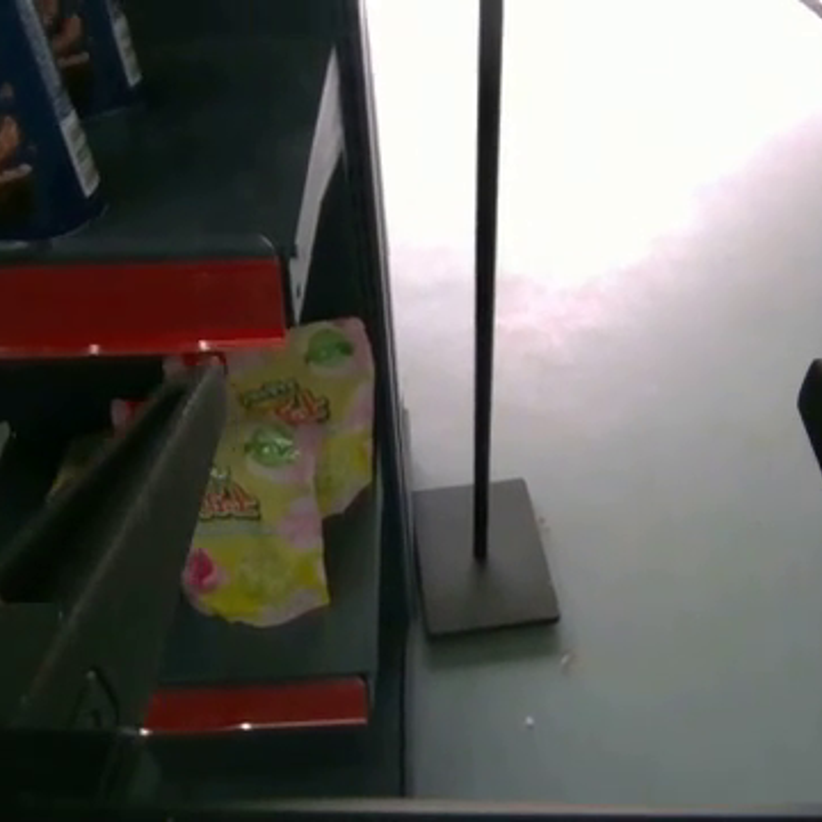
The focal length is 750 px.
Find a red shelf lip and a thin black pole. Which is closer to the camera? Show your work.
Red shelf lip: pixel (55, 309), depth ≈ 33.0 cm
Thin black pole: pixel (487, 103), depth ≈ 75.1 cm
Comparison: 33.0 < 75.1
Closer to the camera: red shelf lip
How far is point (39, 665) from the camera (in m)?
0.068
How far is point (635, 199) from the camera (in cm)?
214.8
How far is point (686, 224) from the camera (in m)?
2.069
